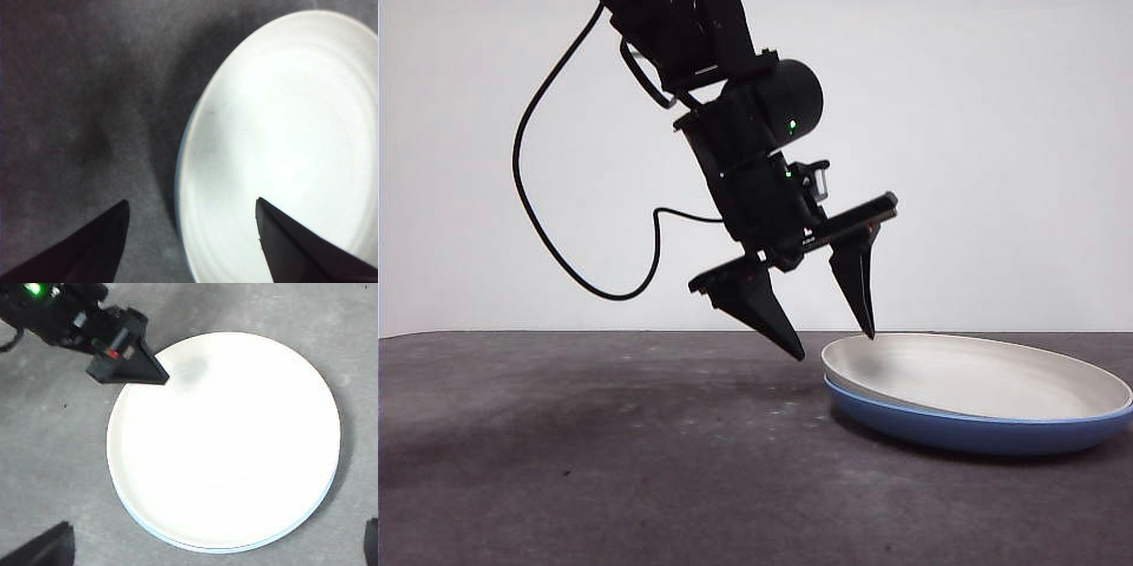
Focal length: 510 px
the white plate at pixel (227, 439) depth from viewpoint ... 462 millimetres
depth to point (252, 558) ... 408 millimetres
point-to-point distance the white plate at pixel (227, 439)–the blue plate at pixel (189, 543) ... 104 millimetres
